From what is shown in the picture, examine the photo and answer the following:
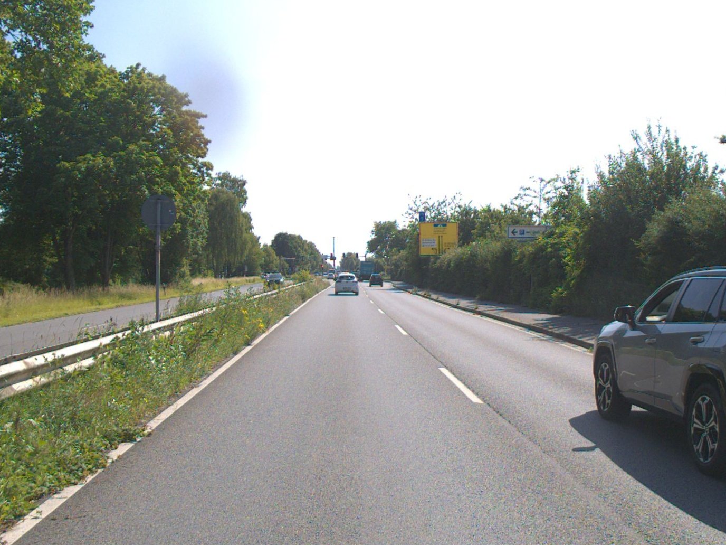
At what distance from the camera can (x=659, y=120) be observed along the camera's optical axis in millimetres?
25851

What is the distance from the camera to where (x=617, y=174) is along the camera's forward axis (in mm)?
26182

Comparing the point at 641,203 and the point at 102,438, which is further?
the point at 641,203

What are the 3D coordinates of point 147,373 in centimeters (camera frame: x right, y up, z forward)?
(-257, -115, 1018)

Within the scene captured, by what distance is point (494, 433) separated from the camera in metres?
8.56

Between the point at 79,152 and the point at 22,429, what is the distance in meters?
51.2

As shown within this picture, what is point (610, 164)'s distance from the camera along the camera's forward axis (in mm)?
26020

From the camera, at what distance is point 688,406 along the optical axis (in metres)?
7.50

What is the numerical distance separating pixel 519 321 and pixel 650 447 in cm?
2057

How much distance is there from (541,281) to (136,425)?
2913 cm

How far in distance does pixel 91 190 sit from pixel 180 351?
142 feet

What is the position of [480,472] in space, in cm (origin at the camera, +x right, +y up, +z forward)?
(95, -154, 687)

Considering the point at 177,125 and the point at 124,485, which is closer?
the point at 124,485

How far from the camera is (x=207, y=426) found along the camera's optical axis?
8.78 meters

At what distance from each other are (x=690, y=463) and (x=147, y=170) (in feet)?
163

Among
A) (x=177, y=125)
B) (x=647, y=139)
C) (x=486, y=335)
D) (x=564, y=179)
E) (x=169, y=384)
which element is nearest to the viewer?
(x=169, y=384)

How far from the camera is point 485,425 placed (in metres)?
8.97

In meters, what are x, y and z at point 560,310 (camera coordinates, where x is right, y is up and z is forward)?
(7.32, -1.35, 31.67)

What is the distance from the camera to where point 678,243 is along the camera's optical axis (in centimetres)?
1995

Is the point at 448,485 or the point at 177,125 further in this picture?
the point at 177,125

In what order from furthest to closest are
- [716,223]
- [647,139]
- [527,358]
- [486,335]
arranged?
1. [647,139]
2. [486,335]
3. [716,223]
4. [527,358]

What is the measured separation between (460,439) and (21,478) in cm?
414

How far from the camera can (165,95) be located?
5901cm
